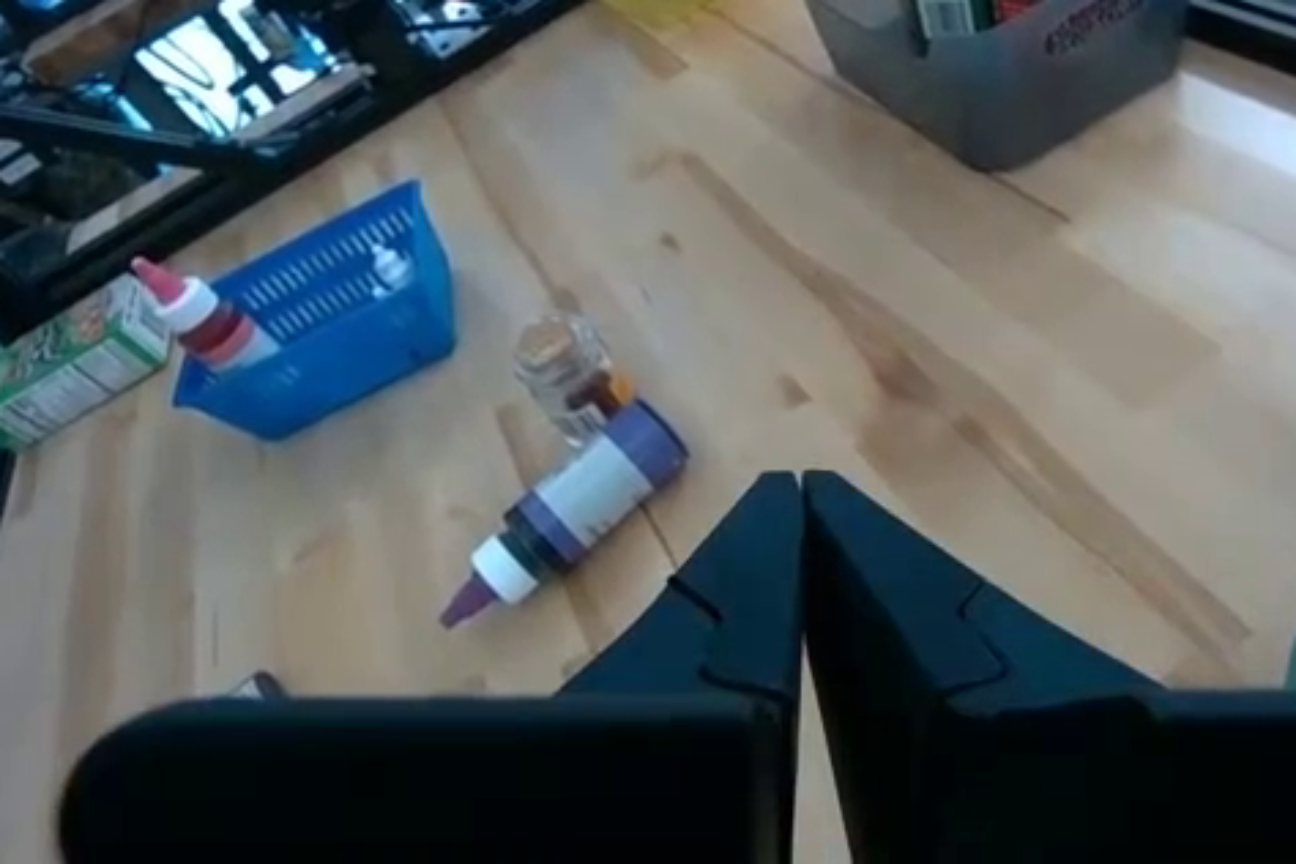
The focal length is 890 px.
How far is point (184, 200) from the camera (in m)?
0.756
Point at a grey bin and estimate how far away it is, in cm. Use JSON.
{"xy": [1004, 88], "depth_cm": 39.7}
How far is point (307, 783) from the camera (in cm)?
3.4
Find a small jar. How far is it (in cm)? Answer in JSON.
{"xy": [581, 386], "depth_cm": 38.8}
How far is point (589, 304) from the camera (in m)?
0.486
